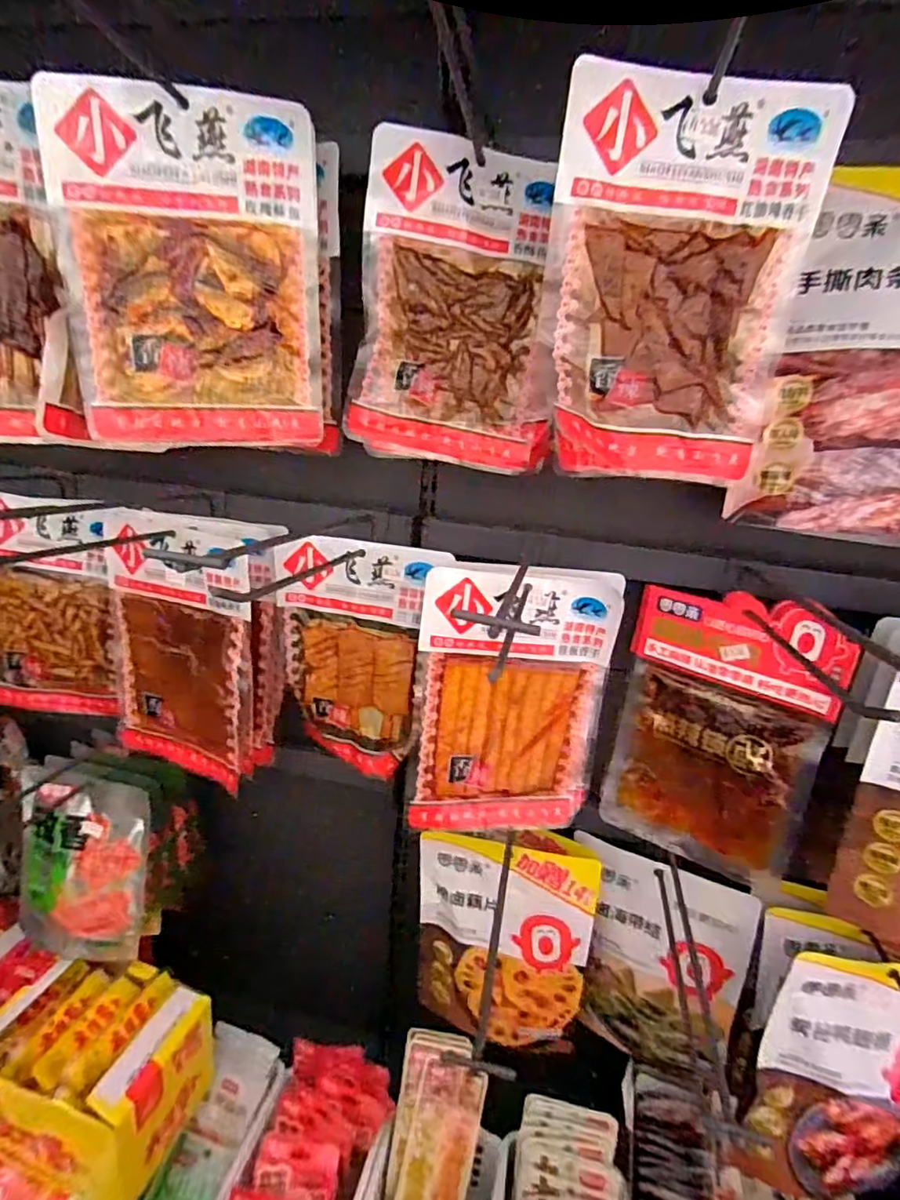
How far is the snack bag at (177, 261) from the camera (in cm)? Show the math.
Edge pixels: (189, 86), (189, 446)
Physical size: about 25.7 cm
Apparent size = 446 - 86 = 360 px
Focal length: about 570 px
Distance from the camera = focal length * physical size / apparent size = 570 * 25.7 / 360 = 40.7 cm
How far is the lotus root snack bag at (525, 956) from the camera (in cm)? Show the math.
Edge pixels: (517, 834), (517, 1049)
Physical size: about 21.8 cm
Apparent size = 1049 - 834 = 215 px
Distance from the camera = focal length * physical size / apparent size = 570 * 21.8 / 215 = 57.8 cm
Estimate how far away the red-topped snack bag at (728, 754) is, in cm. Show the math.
Edge pixels: (785, 600), (692, 862)
Physical size: about 24.0 cm
Apparent size = sqrt((785 - 692)^2 + (862 - 600)^2) = 278 px
Distance from the camera = focal length * physical size / apparent size = 570 * 24.0 / 278 = 49.2 cm
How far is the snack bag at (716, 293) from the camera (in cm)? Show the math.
Edge pixels: (699, 73), (699, 483)
Physical size: about 23.5 cm
Apparent size = 483 - 73 = 410 px
Distance from the camera = focal length * physical size / apparent size = 570 * 23.5 / 410 = 32.7 cm
